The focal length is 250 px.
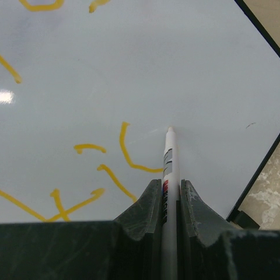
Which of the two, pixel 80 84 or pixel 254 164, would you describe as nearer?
pixel 80 84

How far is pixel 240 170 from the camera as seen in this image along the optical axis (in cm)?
19.3

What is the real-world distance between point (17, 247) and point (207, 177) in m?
0.166

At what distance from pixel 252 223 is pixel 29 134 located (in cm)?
20.0

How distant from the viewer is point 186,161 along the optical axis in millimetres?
182

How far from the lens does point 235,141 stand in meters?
0.185

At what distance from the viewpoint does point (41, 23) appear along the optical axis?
0.156 meters

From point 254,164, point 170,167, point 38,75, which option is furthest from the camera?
point 254,164

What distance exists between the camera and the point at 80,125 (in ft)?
0.545

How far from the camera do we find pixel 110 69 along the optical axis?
0.166 metres

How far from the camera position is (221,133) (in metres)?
0.181

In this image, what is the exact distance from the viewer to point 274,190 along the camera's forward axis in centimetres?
24.8

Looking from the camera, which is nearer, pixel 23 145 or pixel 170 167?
pixel 170 167

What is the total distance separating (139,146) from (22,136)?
7.1 cm

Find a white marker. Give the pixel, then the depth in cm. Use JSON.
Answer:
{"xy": [168, 154], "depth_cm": 15.3}

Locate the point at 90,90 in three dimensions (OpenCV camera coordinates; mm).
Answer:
(-31, -31, 165)

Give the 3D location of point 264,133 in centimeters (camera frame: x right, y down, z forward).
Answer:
(10.1, -0.5, 19.2)

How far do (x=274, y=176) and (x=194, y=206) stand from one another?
197mm
